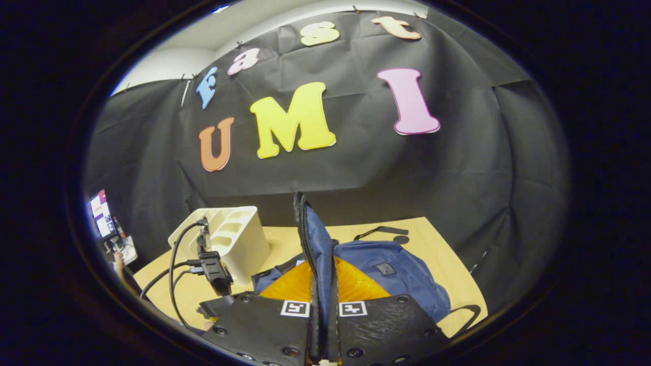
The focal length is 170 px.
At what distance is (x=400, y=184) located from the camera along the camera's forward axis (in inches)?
21.92

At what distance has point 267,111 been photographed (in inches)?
23.58

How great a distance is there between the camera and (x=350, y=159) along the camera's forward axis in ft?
1.861

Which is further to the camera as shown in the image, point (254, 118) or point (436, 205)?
point (254, 118)

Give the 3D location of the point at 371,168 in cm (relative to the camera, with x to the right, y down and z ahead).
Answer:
(16.9, -12.1, 55.5)

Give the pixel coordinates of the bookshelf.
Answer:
(231, 236)

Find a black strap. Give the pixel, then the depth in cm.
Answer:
[396, 231], 56.4 cm

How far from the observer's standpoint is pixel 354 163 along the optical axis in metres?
0.568

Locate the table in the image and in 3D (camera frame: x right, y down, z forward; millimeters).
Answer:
(437, 254), at (346, 190, 386)

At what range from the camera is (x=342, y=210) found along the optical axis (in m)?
0.652

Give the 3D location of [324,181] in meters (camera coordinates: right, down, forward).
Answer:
(0.008, -0.074, 0.620)

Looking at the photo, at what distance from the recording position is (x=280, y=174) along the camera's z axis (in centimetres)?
66.7

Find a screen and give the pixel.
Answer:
[101,213]

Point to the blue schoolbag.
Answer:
(394, 272)

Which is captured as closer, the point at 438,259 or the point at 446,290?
the point at 446,290

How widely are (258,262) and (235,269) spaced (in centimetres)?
10.9

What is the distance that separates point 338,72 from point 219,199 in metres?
0.920

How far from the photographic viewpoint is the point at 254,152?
67.4 cm

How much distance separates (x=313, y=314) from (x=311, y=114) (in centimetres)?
65.0

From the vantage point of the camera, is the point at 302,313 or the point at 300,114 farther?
the point at 300,114

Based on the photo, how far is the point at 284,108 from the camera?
1.885 ft

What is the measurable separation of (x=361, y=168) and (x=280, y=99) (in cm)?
46.6
